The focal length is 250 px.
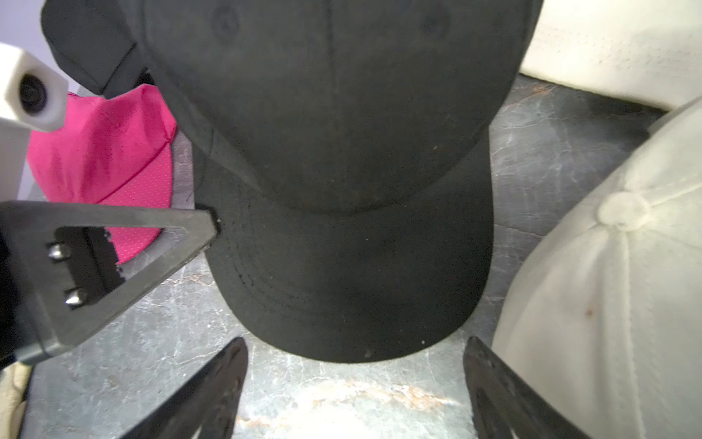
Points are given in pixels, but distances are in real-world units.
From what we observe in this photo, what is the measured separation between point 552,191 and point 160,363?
0.33 metres

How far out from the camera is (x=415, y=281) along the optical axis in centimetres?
15.6

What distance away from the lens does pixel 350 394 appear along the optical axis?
0.16 metres

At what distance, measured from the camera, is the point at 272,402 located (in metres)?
0.17

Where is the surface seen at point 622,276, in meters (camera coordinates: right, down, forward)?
(0.101, 0.022, 0.092)

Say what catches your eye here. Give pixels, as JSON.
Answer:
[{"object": "black cap", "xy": [342, 152]}]

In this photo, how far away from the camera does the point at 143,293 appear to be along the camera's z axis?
126mm

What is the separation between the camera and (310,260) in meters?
0.17

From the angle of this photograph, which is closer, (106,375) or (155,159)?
(106,375)

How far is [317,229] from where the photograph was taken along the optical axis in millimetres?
169

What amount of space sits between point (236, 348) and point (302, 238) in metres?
0.09

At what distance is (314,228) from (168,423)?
11.8cm

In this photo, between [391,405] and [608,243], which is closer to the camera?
[608,243]

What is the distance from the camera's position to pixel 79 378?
23.9 cm

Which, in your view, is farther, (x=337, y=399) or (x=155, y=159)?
(x=155, y=159)

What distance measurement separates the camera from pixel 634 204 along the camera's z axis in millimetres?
96

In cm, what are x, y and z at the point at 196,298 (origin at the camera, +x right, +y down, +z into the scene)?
(-14.0, 7.1, 22.0)

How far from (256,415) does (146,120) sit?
292 mm
